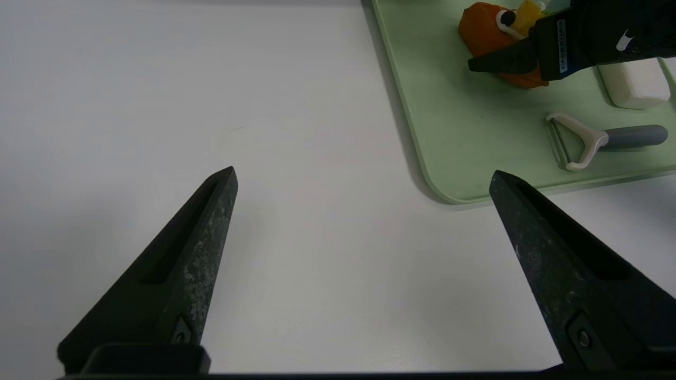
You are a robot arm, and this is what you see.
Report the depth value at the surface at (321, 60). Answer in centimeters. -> 31.7
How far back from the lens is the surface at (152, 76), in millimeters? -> 272
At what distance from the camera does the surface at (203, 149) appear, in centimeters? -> 26.2
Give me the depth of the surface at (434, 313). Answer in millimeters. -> 263
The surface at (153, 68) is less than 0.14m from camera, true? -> no
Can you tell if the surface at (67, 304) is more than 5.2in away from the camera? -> yes
